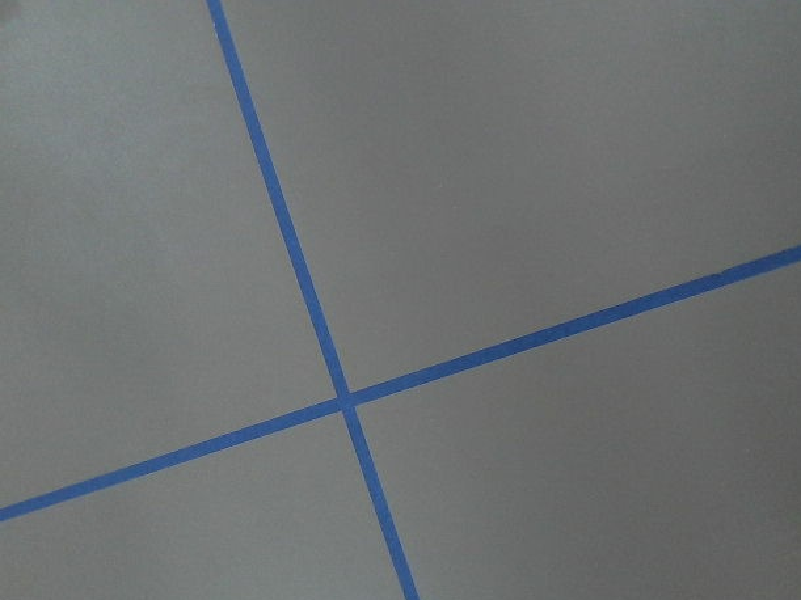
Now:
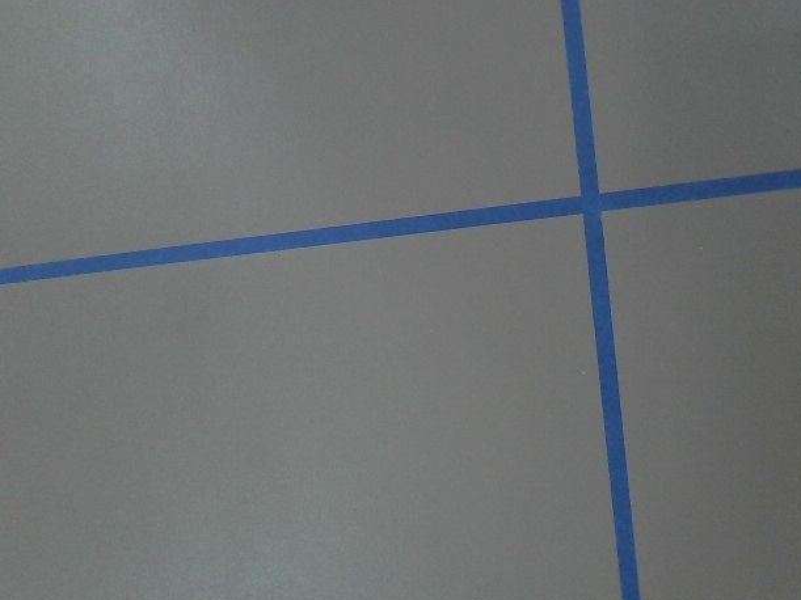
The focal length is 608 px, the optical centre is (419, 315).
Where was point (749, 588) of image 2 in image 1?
out of view
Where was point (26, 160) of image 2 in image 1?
out of view
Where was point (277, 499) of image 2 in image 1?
out of view
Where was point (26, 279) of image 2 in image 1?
out of view
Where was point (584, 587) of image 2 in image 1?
out of view
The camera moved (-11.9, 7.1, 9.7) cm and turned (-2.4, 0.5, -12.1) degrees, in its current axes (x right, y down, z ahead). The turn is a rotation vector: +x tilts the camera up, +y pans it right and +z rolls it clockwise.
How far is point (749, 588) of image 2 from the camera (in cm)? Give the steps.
In image 1: out of view, so can't triangulate
Depth by eye ≈ 33.4 cm
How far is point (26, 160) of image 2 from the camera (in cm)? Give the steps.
In image 1: out of view, so can't triangulate
Depth by eye ≈ 38.2 cm
